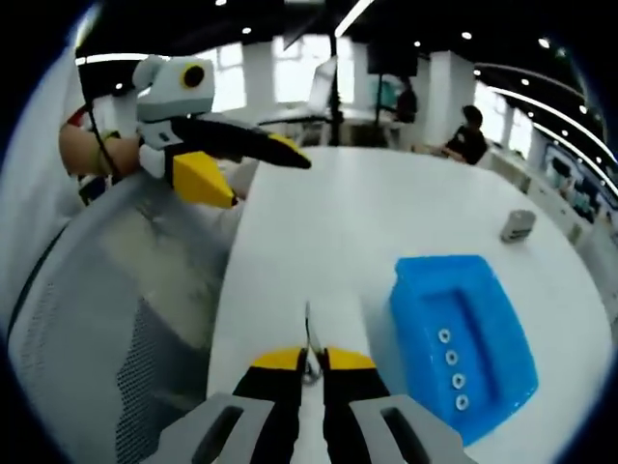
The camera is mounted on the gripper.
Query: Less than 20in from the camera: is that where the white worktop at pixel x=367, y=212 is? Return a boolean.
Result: True
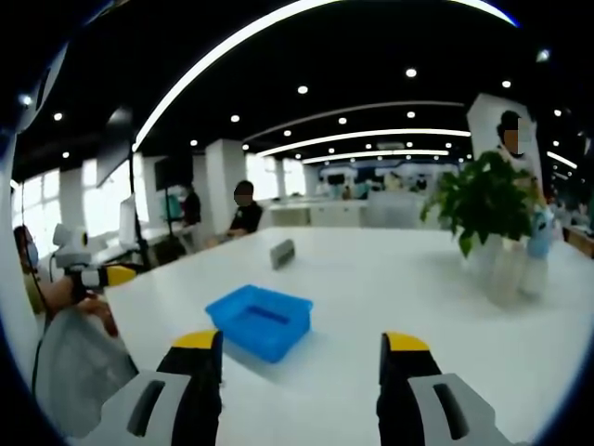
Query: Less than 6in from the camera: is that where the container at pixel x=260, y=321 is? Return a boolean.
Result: False
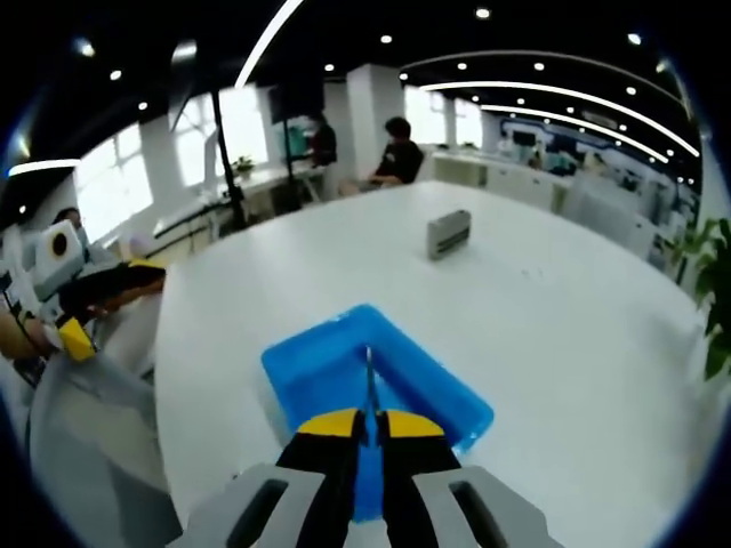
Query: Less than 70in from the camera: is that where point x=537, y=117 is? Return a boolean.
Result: False
